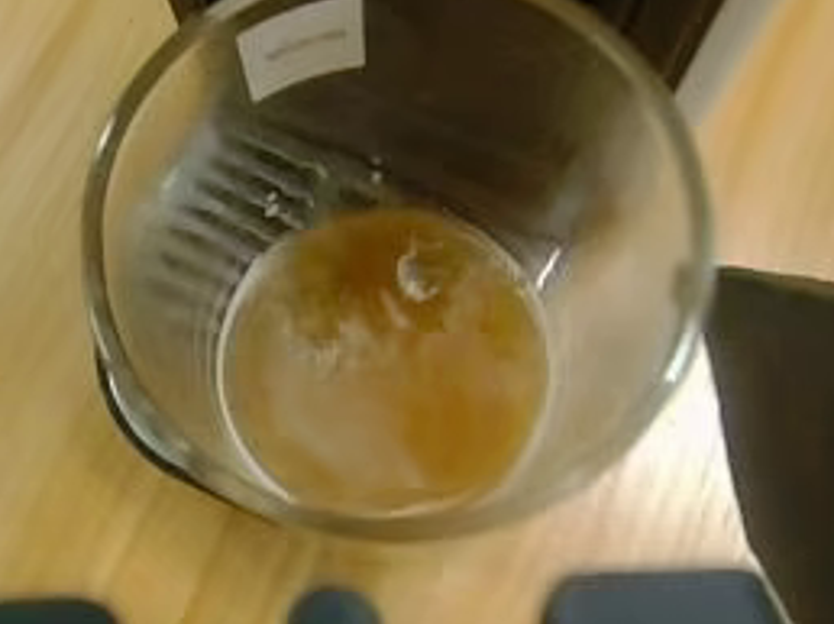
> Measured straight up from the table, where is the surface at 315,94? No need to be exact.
86 mm
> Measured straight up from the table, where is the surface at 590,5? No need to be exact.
104 mm
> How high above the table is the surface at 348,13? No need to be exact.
100 mm
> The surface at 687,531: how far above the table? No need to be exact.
0 mm
